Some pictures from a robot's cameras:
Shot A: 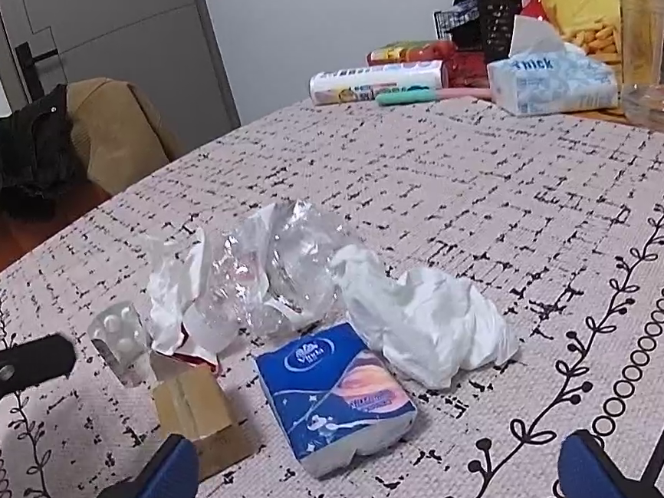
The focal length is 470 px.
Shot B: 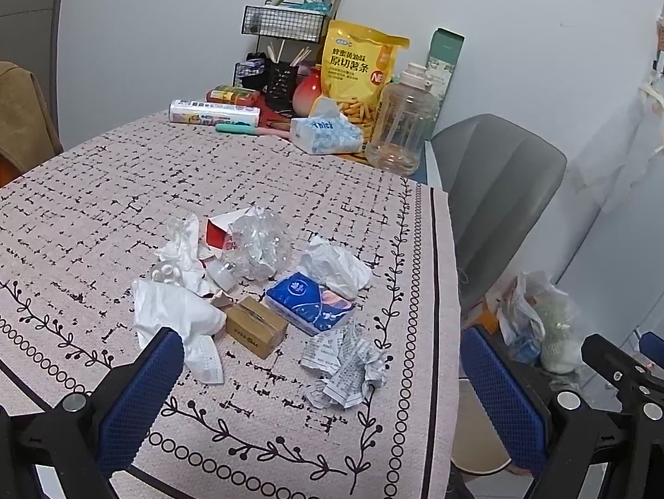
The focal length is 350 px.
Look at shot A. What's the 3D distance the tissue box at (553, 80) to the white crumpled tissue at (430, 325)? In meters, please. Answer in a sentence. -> The straight-line distance between the tissue box at (553, 80) and the white crumpled tissue at (430, 325) is 0.397 m.
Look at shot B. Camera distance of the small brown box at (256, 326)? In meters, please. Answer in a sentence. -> The camera's distance to the small brown box at (256, 326) comes out to 0.276 m.
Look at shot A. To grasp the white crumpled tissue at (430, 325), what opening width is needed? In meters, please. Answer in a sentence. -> Edge to edge, the white crumpled tissue at (430, 325) spans 0.051 m.
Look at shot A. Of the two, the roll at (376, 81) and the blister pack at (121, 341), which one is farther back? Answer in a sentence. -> Of the roll at (376, 81) and the blister pack at (121, 341), the more remote from the camera is the roll.
